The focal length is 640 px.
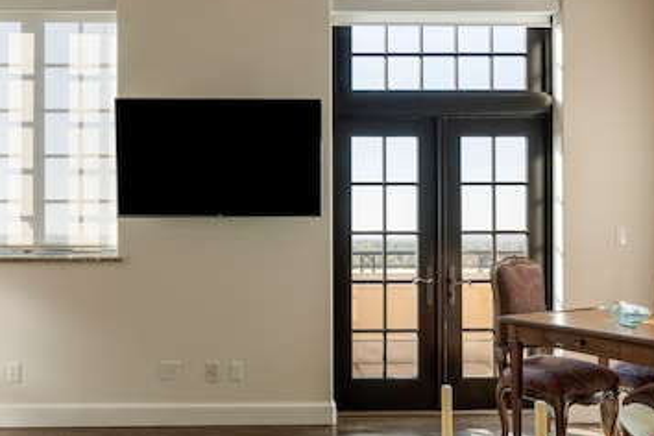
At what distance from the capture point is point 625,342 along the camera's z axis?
9.67ft

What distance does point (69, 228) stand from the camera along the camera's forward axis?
164 inches

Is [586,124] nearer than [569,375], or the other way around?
[569,375]

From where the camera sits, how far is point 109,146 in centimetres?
418

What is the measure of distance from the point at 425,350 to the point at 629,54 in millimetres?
2417

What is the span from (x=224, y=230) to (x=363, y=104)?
4.22 feet

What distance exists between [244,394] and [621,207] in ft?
9.19

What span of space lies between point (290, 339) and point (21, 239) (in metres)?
1.91

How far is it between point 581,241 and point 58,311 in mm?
3489

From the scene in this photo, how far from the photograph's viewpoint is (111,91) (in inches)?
165

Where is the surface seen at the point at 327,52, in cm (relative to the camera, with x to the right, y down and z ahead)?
(0, -109, 419)

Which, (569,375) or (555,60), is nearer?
(569,375)

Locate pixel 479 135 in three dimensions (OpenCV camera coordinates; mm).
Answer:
(1052, -572, 4482)

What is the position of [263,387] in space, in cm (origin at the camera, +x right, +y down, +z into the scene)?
(-42, 111, 416)

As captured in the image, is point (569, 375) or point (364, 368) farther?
point (364, 368)

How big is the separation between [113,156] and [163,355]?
1365 millimetres

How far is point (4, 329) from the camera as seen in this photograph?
4028 millimetres

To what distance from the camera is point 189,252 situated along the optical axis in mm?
4136

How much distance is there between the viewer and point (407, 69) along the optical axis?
4.48 meters

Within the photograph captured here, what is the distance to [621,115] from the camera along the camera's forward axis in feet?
14.4

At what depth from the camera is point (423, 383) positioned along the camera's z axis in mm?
4449
